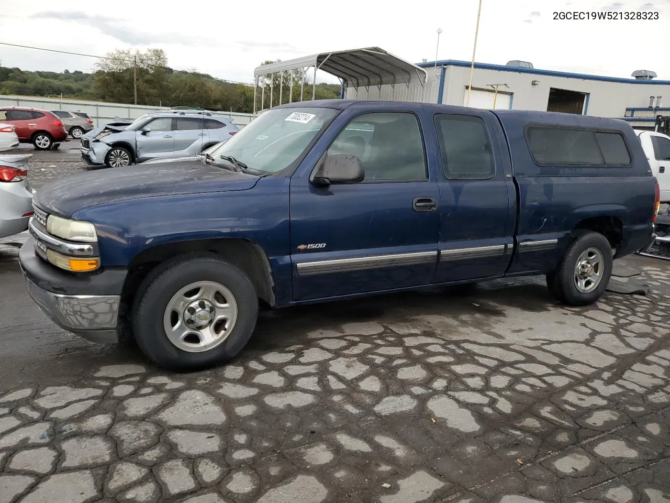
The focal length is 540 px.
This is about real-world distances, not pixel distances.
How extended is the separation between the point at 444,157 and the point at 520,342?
162cm

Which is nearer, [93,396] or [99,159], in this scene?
[93,396]

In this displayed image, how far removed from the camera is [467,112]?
15.1 ft

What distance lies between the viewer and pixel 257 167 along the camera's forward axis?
13.1ft

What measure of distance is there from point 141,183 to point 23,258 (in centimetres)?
96

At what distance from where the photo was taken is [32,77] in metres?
63.5

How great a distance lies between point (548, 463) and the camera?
2.79 meters

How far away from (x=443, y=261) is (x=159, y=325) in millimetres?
2269

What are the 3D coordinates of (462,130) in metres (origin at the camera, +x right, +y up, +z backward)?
(1.08, 1.02, -4.54)

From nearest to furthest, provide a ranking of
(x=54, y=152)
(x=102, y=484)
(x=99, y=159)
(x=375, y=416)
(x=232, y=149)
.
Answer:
(x=102, y=484) → (x=375, y=416) → (x=232, y=149) → (x=99, y=159) → (x=54, y=152)

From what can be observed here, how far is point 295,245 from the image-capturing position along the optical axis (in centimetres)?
376

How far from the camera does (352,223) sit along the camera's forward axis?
12.9ft

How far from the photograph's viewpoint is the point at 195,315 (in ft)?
11.5

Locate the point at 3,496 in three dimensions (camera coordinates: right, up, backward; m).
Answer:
(-1.44, -1.06, -2.34)

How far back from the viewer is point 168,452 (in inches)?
106

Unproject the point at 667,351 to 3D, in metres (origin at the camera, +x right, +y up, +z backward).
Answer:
(2.72, -0.82, -4.41)

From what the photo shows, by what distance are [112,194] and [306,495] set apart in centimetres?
215

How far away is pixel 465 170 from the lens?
4465mm

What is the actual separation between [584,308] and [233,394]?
380 centimetres

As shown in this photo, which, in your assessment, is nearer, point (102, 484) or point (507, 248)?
point (102, 484)

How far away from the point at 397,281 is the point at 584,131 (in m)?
2.59

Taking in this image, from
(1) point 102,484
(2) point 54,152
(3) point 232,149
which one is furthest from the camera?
(2) point 54,152
